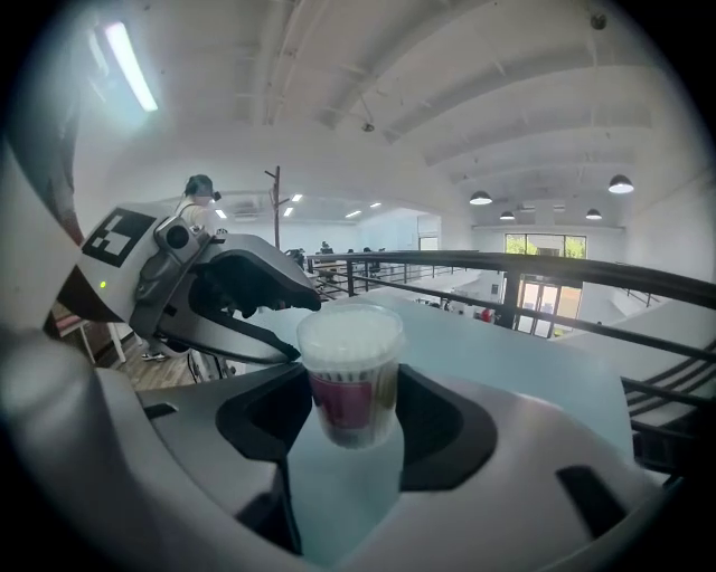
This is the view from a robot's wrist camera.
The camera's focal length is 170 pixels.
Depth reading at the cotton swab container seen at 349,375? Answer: 0.06 m
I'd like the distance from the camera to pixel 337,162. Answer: 3.10 m
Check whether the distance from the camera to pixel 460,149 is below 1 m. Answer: no
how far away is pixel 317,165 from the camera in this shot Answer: 2.96 m
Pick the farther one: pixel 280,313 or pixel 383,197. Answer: pixel 383,197
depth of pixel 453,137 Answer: 2.85 m
